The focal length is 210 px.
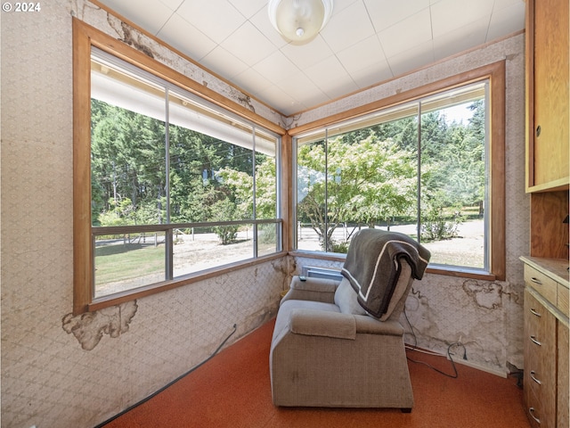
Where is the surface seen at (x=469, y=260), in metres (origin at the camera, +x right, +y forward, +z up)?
(1.64, 1.83, -0.42)

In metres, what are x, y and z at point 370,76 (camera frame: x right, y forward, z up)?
(0.85, 2.06, 1.37)

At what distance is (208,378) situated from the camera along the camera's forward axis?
64.0 inches

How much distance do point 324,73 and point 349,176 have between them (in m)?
1.13

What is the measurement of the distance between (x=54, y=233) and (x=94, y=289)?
420 millimetres

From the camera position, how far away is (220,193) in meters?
2.16

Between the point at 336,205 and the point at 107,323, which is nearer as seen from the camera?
the point at 107,323

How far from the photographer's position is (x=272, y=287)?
2602 millimetres

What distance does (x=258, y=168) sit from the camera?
2.60 m

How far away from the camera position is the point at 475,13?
140cm

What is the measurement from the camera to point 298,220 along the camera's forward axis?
2908mm

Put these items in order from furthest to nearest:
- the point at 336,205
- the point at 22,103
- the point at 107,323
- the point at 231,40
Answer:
the point at 336,205, the point at 231,40, the point at 107,323, the point at 22,103

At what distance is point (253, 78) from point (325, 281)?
2135 mm

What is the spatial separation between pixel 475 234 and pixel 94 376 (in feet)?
9.80

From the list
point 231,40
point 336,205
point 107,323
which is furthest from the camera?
point 336,205

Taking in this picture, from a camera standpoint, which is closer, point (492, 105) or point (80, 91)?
point (80, 91)

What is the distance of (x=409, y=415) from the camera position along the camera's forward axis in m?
1.31

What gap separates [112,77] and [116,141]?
0.45 metres

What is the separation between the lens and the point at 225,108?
82.9 inches

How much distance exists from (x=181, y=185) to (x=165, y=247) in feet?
1.76

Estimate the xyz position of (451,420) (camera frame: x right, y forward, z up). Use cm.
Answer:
(103, 127, -127)

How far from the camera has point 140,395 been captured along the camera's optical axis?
56.4 inches

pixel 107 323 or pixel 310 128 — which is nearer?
pixel 107 323
